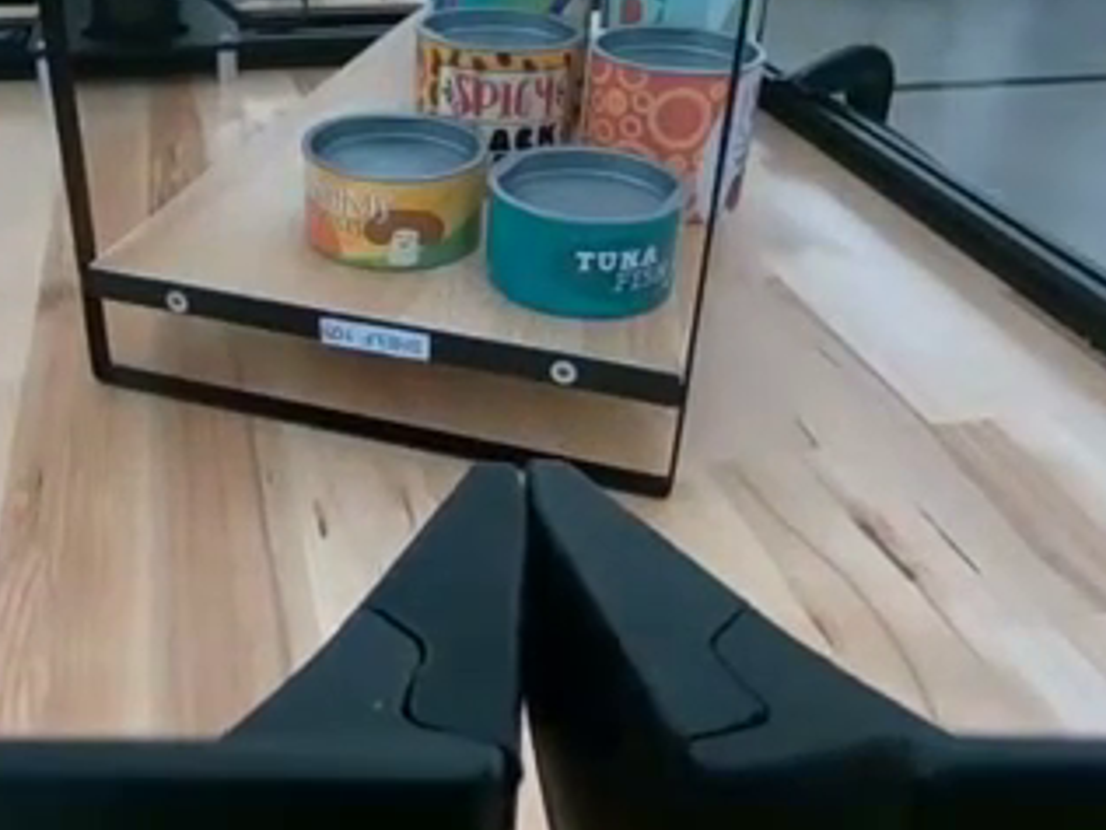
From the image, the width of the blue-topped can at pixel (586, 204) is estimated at 6.1 centimeters.
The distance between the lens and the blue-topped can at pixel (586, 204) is 37.6 centimeters.
